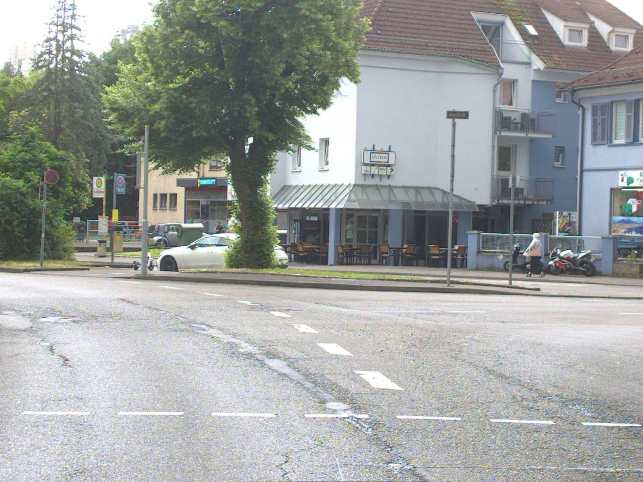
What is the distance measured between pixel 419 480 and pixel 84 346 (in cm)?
869

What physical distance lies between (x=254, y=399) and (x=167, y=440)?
206 cm

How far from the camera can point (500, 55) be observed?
5852 cm

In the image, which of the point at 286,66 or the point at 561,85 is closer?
the point at 286,66

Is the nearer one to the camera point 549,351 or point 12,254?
point 549,351

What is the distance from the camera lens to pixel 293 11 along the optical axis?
3674cm

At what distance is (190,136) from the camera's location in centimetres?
3898

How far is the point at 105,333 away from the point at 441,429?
330 inches

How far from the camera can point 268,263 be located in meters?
38.8

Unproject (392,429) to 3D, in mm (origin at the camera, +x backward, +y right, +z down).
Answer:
(-10015, 515, 1361)

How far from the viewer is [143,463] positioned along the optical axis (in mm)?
8460

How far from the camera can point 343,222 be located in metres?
58.3

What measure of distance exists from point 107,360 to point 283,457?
6.03 meters

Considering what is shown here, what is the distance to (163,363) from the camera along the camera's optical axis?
14.1 meters

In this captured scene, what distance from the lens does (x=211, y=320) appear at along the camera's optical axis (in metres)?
20.2

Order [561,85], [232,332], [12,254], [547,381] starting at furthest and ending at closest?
1. [561,85]
2. [12,254]
3. [232,332]
4. [547,381]

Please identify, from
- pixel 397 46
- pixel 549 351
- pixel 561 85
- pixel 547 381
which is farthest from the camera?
pixel 561 85

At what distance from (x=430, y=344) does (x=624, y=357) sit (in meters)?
2.41

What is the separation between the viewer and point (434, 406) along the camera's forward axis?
11.3m

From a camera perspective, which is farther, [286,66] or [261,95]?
[286,66]

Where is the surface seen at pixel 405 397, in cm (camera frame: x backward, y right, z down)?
(-1182, 72, 134)

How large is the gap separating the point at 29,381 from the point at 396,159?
147 feet

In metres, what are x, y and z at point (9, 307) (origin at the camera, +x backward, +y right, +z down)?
(-22.39, -5.06, 1.08)
